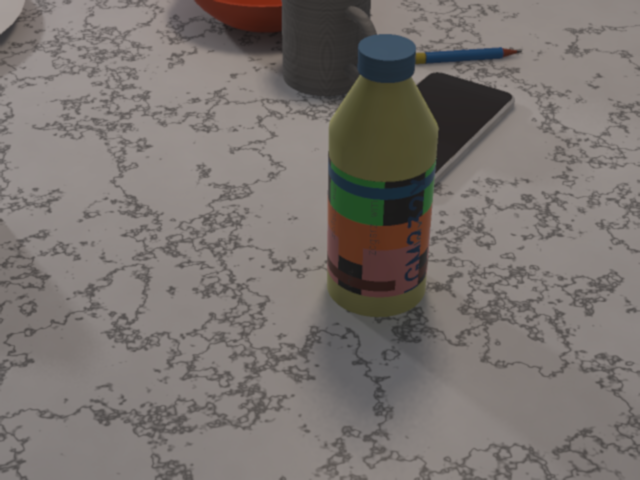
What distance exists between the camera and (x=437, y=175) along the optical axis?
759 mm

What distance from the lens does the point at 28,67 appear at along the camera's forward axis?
0.893 metres

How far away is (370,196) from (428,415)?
0.393 feet

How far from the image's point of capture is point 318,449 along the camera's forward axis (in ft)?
1.867

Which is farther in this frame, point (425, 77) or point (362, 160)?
point (425, 77)

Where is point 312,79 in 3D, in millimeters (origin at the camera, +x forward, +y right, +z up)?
(852, -6, 122)

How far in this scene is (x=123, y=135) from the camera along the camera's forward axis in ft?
2.662

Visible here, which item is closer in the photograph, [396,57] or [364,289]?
[396,57]

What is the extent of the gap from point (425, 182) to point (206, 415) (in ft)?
0.560

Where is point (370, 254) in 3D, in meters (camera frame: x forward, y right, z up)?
(0.625, 0.028, -0.008)

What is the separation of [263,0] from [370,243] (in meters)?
0.430

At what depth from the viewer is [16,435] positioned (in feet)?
1.888

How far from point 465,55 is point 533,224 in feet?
0.731

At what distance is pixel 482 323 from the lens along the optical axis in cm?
64.8

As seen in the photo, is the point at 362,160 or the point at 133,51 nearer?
the point at 362,160

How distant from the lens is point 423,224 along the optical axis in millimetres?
626

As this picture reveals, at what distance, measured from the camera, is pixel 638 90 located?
0.869 m
